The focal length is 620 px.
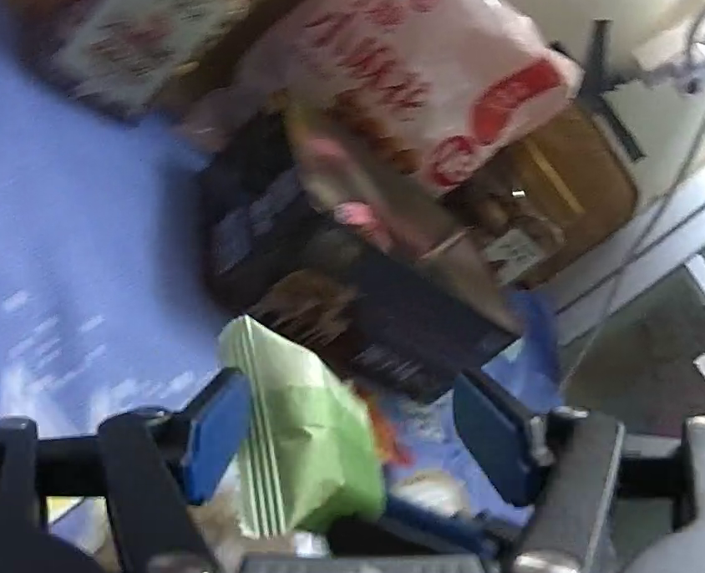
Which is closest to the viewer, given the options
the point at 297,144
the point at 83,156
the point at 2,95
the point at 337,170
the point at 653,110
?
the point at 2,95

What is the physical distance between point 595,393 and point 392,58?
51.3 centimetres

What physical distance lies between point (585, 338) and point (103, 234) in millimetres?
625

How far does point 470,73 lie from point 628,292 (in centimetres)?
43.1

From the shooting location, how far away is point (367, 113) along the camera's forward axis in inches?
15.92

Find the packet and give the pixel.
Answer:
[301,436]

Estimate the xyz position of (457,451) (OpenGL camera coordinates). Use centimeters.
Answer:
(6.9, -11.1, -40.1)

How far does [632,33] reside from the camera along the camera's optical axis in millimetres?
503

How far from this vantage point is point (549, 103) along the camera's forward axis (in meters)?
0.470

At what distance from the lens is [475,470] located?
0.395 m

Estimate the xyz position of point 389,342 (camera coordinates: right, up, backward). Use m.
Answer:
(0.022, -0.033, -0.362)

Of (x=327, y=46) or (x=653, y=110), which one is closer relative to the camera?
(x=327, y=46)

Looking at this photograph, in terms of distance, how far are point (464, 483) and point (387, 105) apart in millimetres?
251

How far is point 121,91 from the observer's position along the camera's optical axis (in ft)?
1.062

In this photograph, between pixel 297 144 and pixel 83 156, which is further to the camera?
pixel 297 144

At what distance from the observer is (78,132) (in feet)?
0.987

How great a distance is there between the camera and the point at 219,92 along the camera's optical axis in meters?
0.412

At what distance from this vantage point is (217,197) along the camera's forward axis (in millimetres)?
351
